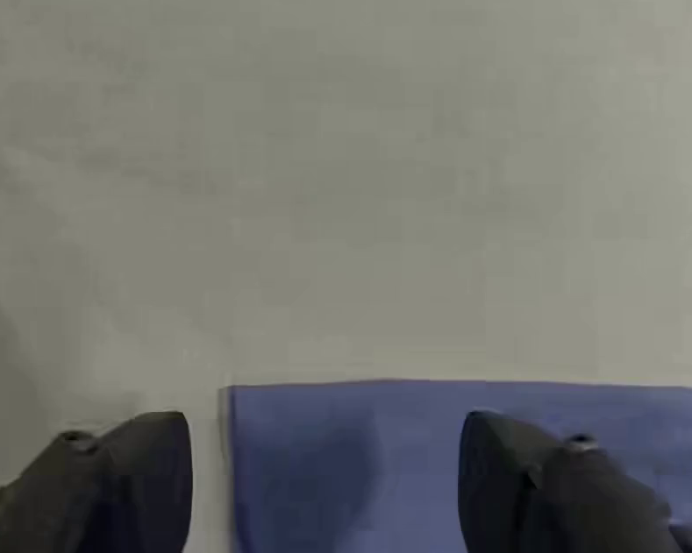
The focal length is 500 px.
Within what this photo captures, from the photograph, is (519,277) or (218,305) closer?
(218,305)

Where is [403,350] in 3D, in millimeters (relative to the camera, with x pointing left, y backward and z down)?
(-19, -170, 26)

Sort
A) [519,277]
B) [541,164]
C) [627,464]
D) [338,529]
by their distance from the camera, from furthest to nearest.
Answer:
[541,164], [519,277], [627,464], [338,529]

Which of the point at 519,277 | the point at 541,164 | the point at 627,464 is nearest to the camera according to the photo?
the point at 627,464

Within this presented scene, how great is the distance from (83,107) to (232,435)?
0.435 feet

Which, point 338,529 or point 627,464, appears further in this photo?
point 627,464

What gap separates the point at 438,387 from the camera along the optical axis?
0.167 metres

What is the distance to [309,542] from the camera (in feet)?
0.445

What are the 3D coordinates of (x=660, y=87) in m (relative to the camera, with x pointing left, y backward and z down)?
(-0.253, -0.326, -0.139)

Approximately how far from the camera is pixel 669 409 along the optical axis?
0.616 ft

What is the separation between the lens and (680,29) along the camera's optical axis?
16.38 inches

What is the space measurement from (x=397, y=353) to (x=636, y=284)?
0.136 m

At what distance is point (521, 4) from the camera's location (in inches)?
12.08

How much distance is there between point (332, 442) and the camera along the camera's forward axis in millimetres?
150

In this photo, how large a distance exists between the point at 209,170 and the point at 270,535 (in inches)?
4.92

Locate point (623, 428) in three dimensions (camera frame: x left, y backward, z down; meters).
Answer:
(-0.109, -0.176, 0.064)

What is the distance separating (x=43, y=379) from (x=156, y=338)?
3.7cm

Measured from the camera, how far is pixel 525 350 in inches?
7.32

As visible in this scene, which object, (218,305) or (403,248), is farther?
(403,248)

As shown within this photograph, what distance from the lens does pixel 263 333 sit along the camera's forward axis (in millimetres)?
158

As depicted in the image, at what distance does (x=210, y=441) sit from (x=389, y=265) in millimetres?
88

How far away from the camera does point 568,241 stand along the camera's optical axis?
217 millimetres

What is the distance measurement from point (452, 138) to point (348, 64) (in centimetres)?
6.0
